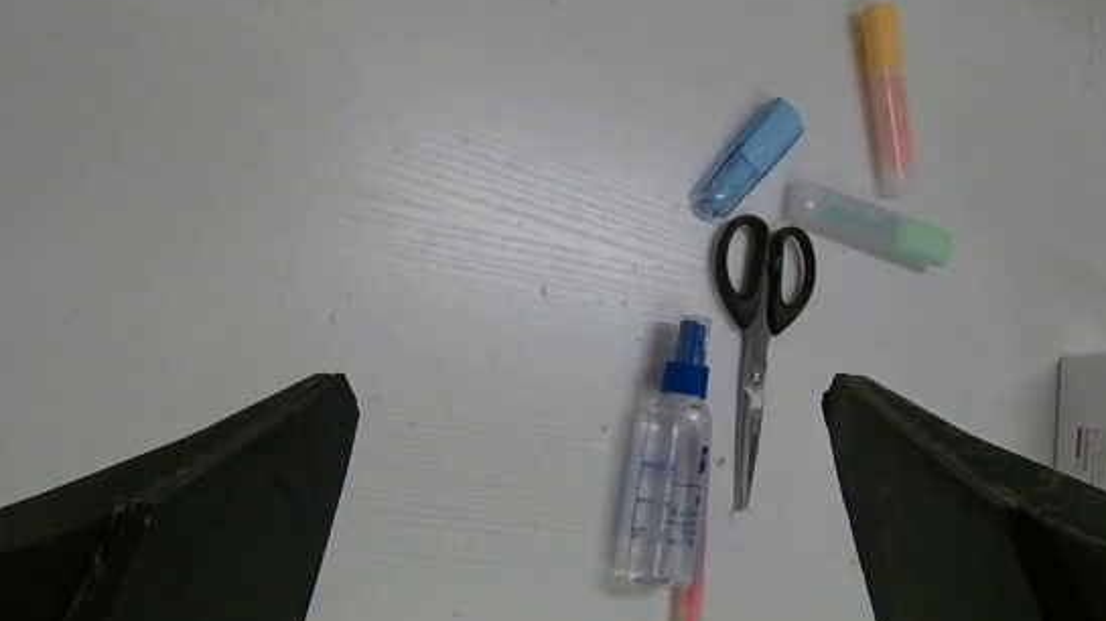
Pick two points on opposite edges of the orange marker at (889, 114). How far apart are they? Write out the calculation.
Real size ≈ 11.9 cm
Endpoints: (878, 2), (898, 196)
Size in pixels = √((898 − 878)² + (196 − 2)²) = 195 px
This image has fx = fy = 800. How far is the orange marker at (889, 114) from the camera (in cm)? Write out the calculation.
Depth = focal length × real size / size in pixels = 800 × 11.9 / 195 = 48.8 cm
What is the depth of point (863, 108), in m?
0.49
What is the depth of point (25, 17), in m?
0.30
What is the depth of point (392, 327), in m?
0.35
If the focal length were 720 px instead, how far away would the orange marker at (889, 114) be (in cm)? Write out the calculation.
Depth = focal length × real size / size in pixels = 720 × 11.9 / 195 = 43.9 cm
